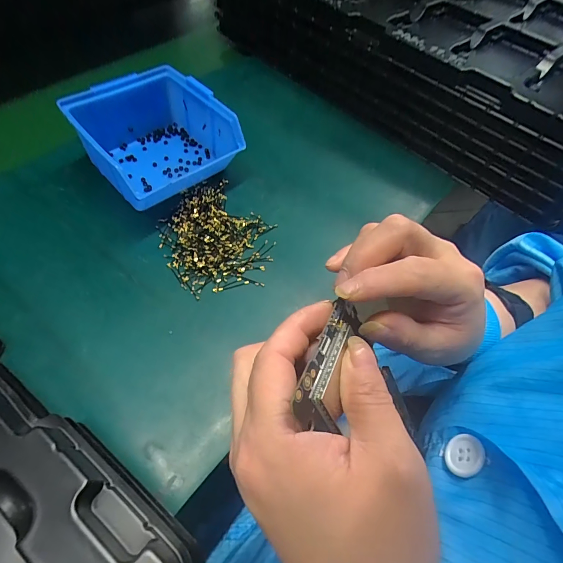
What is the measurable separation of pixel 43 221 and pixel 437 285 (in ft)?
1.13

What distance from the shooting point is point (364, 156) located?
1.418 feet

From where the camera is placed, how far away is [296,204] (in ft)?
1.24

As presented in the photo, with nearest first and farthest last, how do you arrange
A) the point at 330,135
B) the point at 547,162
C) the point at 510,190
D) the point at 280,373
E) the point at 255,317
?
the point at 280,373
the point at 255,317
the point at 547,162
the point at 510,190
the point at 330,135

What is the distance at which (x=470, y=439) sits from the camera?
0.558 ft

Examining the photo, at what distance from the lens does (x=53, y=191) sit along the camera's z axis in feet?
1.15

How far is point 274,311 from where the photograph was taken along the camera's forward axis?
295 mm

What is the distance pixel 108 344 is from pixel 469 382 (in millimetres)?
251

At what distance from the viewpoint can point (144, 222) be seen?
13.21 inches

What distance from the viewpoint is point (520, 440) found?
0.16 metres

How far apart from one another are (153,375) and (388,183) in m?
0.33

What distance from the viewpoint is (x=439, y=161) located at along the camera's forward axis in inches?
16.37

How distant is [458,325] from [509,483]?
2.76 inches

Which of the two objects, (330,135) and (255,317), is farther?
(330,135)

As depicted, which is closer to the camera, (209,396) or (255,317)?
(209,396)

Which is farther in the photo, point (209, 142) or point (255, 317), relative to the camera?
point (209, 142)

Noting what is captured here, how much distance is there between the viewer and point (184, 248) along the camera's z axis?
0.32 meters

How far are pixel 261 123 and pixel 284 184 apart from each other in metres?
0.11

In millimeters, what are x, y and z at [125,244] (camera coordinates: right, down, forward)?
(-146, -35, 323)

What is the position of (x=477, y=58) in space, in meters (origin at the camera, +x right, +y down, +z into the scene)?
(0.237, -0.271, 0.419)

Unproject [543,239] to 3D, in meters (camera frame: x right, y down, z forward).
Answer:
(0.222, -0.036, 0.294)

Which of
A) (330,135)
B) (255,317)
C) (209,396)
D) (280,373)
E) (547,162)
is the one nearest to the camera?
(280,373)

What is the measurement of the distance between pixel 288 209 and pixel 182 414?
0.23 meters
